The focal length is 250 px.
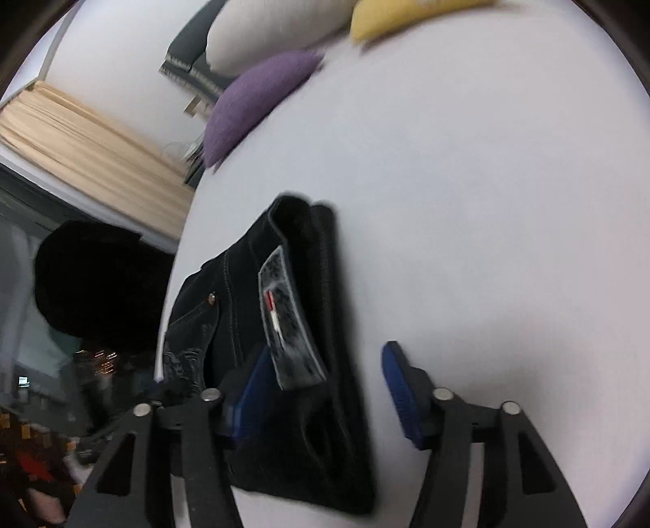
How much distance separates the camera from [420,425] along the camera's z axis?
2.63 inches

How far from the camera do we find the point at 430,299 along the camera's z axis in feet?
0.471

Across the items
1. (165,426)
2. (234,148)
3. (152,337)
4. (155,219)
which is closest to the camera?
(165,426)

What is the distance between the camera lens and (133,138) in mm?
1246

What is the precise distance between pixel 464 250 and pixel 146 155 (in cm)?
207.8

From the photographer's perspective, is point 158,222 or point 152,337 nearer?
point 152,337

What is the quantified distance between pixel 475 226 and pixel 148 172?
1.951m

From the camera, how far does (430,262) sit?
0.152 m

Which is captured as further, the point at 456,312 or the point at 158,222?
the point at 158,222

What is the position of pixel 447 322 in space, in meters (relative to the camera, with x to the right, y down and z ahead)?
(0.071, 0.024, 0.132)

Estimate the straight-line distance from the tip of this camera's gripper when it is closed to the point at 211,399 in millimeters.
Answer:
69

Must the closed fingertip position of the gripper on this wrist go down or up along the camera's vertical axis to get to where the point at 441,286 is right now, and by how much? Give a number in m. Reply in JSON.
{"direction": "up", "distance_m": 0.034}

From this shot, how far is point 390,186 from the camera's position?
19.6 centimetres

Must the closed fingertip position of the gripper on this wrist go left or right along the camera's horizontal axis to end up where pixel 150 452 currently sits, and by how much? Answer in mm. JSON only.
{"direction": "left", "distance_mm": 53}

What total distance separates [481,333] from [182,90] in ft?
6.657

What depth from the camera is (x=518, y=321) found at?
106 millimetres

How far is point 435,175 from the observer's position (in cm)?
17.3

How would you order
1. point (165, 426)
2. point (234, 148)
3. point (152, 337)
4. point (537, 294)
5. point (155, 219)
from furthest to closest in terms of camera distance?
point (155, 219)
point (152, 337)
point (234, 148)
point (537, 294)
point (165, 426)

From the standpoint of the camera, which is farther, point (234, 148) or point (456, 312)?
point (234, 148)

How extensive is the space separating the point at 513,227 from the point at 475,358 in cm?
8.5

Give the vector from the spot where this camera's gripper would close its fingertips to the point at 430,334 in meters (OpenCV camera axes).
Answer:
(0.060, -0.006, 0.006)

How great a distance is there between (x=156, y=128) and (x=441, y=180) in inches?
84.27

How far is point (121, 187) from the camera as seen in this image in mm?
1121

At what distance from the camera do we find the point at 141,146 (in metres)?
1.303

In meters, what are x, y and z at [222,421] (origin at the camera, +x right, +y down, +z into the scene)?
(-0.034, 0.046, 0.068)

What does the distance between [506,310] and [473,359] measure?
3.3cm

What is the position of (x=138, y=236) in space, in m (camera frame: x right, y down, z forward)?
(-0.917, -0.222, 0.953)
